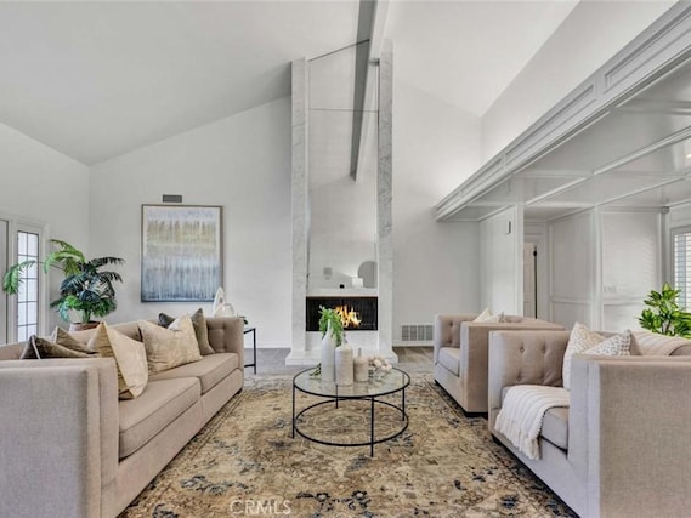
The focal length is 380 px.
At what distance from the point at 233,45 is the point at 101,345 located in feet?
12.7

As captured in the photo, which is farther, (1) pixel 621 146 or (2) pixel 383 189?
(2) pixel 383 189

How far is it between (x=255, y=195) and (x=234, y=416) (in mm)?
3984

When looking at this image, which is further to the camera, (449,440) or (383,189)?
(383,189)

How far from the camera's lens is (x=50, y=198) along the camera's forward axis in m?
5.29

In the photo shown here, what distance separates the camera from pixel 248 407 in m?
3.30

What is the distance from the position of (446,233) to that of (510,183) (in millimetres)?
2575

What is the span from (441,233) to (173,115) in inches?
181

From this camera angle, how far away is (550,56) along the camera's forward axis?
457cm

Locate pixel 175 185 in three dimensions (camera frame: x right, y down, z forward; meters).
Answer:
(-2.75, -1.20, 6.23)

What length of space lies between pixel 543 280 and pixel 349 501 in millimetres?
5924

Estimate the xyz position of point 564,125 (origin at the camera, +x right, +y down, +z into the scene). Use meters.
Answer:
(1.49, -0.91, 2.51)

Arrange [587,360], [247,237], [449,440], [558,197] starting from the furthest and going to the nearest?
[247,237], [558,197], [449,440], [587,360]

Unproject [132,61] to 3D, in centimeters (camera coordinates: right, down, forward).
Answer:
(-231, -216, 421)

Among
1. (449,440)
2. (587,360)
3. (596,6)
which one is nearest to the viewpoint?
(587,360)

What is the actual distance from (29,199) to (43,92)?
4.75 ft

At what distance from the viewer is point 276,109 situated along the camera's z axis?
6.34 m

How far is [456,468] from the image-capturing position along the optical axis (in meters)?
2.20

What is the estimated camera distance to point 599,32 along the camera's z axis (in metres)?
3.65

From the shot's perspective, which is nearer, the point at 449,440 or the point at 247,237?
the point at 449,440

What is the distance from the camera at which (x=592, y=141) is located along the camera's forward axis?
274 cm

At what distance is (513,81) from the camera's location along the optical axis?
5625 mm

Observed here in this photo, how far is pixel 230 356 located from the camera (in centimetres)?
351
